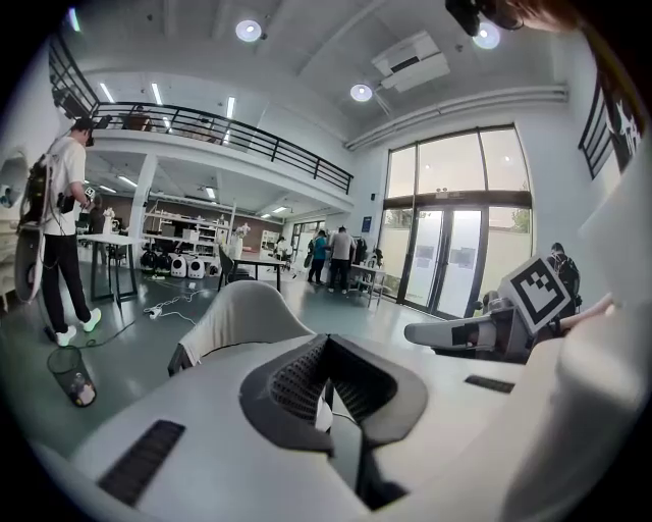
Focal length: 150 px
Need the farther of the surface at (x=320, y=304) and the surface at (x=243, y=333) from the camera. surface at (x=320, y=304)
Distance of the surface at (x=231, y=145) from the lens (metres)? 2.84
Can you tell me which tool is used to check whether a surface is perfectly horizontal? A spirit level
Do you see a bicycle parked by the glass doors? No, there is no bicycle by the glass doors.
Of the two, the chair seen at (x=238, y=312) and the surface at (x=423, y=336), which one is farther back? chair seen at (x=238, y=312)
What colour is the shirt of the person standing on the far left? White
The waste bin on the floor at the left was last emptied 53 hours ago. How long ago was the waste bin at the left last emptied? 53 hours ago
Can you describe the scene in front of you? I see a bright, high-ceilinged indoor space with an upper level behind a black railing and tall glass doors. A pale table with a dark-rimmed opening is in front of me, with a light-coloured chair behind it. Several people are standing around the room, and there are tables and shelves further back.
